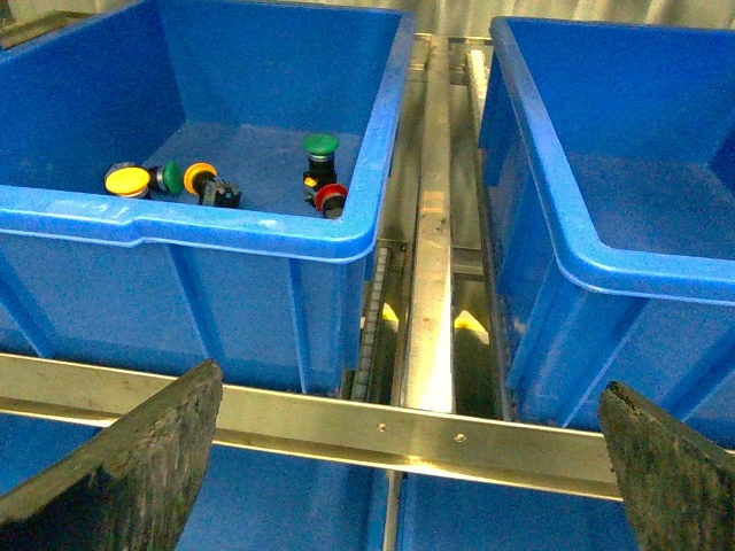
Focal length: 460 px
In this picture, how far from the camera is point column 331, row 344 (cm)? I'd say 30.1 cm.
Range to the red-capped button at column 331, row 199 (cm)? The red-capped button at column 331, row 199 sits about 51.6 cm away.
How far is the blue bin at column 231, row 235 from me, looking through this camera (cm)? 22.5 cm from the camera.
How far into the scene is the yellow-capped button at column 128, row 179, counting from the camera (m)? Roughly 0.478 m.
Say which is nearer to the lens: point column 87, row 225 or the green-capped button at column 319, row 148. Point column 87, row 225, by the look of it.
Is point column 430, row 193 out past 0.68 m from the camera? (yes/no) no
